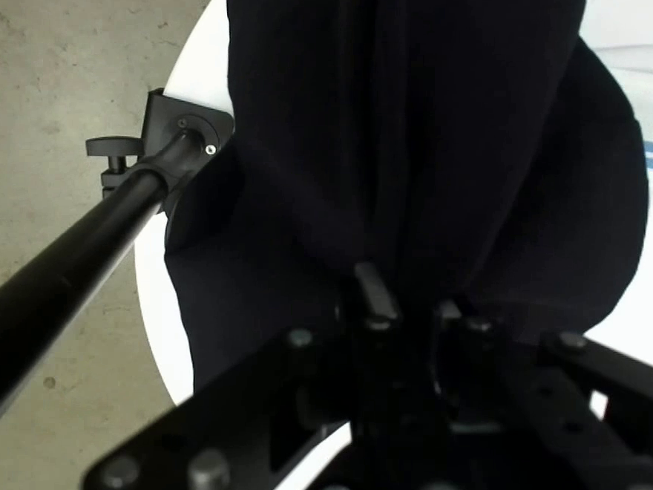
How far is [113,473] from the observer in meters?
0.080

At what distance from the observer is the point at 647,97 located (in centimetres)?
49.7

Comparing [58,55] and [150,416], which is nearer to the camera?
[58,55]

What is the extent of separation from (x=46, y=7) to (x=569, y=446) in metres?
1.330

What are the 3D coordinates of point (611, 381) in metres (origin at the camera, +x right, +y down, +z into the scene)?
(0.057, 0.028, 0.114)

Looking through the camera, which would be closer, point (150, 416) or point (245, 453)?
point (245, 453)

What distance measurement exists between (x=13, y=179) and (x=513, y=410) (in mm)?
1382

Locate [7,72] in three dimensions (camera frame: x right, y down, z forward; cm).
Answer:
(-70.6, -38.2, 115.9)

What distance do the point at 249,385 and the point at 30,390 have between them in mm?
1570

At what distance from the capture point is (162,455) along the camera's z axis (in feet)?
0.278

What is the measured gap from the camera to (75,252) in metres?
0.227

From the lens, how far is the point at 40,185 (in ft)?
4.088

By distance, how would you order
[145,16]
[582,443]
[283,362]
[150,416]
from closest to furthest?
[582,443] < [283,362] < [145,16] < [150,416]

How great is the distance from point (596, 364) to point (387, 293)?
0.052m

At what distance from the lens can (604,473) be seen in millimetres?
80

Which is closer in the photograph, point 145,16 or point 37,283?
point 37,283

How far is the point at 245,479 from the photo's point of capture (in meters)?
0.094

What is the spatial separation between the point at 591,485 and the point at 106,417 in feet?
5.222

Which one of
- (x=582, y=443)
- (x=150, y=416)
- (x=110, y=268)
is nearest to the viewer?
(x=582, y=443)

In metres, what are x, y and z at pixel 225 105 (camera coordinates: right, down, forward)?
(-0.101, -0.139, 0.535)

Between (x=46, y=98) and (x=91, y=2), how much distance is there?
0.768ft

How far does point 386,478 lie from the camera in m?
0.082

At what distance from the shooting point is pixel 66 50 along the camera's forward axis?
115.6 centimetres
